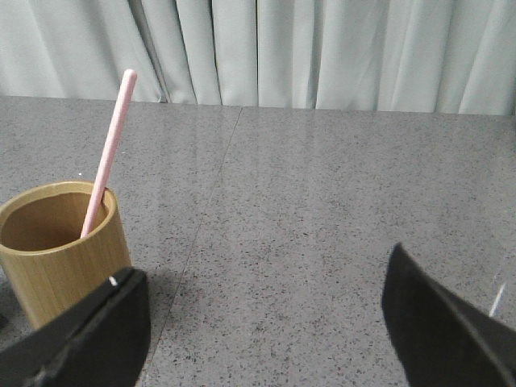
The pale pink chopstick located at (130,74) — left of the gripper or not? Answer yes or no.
yes
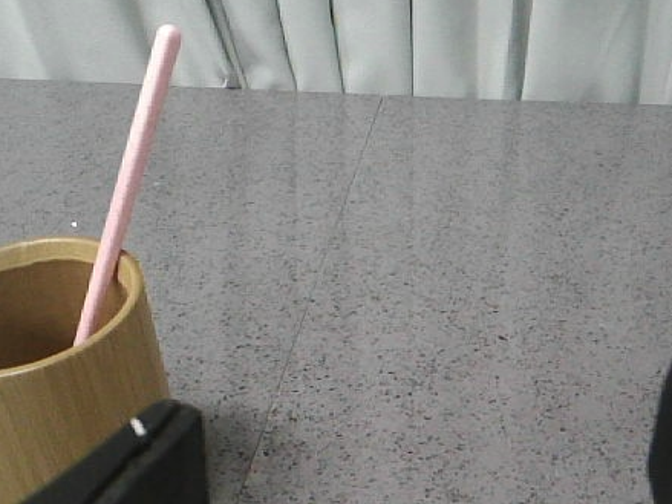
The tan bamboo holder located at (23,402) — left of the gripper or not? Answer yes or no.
yes
